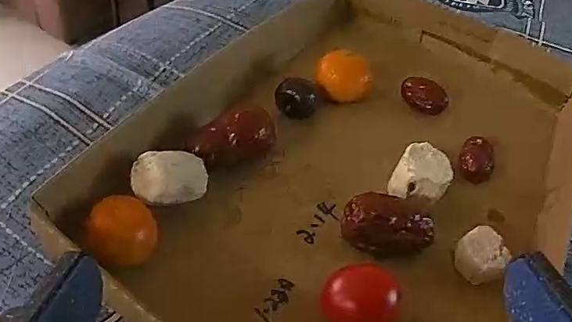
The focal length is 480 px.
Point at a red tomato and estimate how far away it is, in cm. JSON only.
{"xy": [361, 298], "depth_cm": 17.6}
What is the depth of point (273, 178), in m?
0.249
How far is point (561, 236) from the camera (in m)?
0.201
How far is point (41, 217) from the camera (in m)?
0.171
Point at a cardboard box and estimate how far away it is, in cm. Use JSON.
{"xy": [260, 228], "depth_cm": 22.3}
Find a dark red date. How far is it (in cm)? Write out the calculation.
Position in the image: (378, 224)
Edges: (388, 194), (388, 256)
Size in the image = 256 - 194 = 62 px
Actual size ≈ 2.9 cm
Depth = focal length × actual size / size in the image = 480 × 2.9 / 62 = 22.5 cm
